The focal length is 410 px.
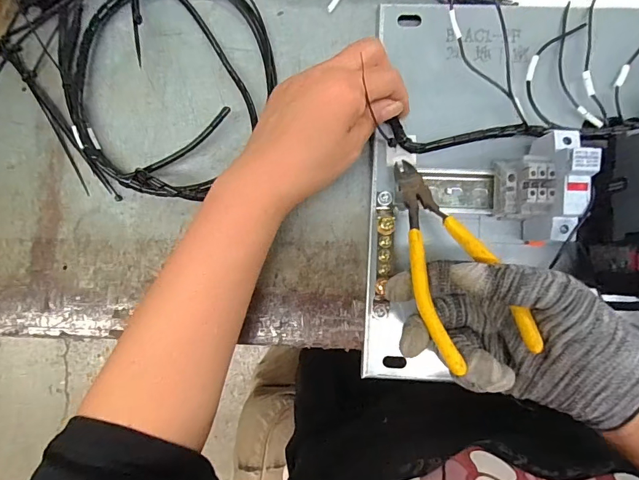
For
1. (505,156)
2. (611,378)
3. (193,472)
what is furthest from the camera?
(505,156)

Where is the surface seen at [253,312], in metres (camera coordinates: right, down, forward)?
(-0.058, 0.064, 0.353)

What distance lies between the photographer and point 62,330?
348 millimetres

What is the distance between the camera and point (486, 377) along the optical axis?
0.234 metres

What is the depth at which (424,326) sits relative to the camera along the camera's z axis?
0.260m

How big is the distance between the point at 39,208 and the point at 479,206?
14.89 inches

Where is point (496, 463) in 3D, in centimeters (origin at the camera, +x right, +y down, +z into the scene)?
(10.9, 13.9, 25.4)

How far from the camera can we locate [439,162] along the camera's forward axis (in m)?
0.343

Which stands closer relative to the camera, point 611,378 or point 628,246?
point 611,378

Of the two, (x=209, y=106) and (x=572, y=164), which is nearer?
(x=572, y=164)

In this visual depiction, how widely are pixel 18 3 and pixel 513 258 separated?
0.473m

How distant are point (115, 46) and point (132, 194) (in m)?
0.132

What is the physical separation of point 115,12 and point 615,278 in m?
0.453

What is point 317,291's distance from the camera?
35.2cm

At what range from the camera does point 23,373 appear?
39.39 inches

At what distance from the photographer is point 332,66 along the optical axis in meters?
0.283

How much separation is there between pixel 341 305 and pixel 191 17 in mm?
283

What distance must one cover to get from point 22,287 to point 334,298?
27.5 cm

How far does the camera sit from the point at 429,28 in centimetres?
35.1

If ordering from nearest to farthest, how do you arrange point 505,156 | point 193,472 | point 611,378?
point 611,378 → point 193,472 → point 505,156

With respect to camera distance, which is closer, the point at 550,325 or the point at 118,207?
the point at 550,325

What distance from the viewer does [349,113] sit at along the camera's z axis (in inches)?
10.98

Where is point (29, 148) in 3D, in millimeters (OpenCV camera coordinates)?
(-256, -80, 355)
